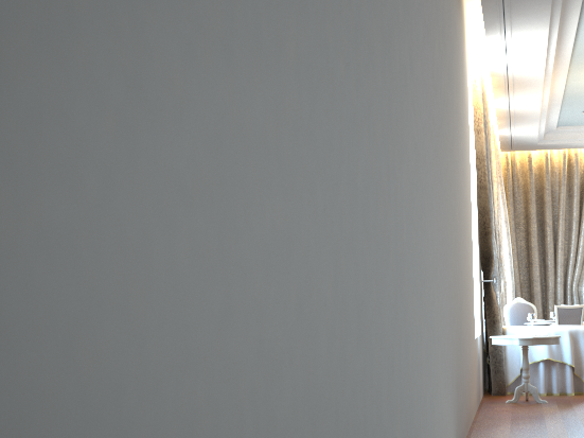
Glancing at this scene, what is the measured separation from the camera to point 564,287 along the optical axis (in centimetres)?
1749

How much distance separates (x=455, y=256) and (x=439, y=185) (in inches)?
56.5

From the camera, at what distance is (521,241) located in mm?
17891

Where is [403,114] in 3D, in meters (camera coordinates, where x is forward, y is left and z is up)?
(4.27, -0.51, 0.48)

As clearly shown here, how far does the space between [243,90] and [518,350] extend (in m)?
10.6

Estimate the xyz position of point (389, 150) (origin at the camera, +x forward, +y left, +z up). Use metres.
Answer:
(3.77, -0.39, 0.28)

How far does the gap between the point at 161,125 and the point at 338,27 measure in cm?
149

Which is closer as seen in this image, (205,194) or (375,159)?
(205,194)

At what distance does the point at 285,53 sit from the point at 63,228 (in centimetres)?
113

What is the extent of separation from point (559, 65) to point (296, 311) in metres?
10.9

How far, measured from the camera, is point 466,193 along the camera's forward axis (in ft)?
30.9

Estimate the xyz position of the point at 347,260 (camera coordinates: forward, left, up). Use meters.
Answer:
(2.78, -0.16, -0.12)

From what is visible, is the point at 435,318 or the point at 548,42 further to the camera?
the point at 548,42

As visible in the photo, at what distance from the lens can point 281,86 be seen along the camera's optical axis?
2.06m

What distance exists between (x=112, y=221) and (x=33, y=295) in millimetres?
214

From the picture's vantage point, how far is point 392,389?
3.65 metres

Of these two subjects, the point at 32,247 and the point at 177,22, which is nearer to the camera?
the point at 32,247

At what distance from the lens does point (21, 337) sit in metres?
0.98

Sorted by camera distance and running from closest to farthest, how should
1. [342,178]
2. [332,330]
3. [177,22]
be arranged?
[177,22] < [332,330] < [342,178]

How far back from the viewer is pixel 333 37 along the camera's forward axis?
8.76ft

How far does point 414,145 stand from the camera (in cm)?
472

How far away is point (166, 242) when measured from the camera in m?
1.38

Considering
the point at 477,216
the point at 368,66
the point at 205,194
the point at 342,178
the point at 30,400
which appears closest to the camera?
the point at 30,400
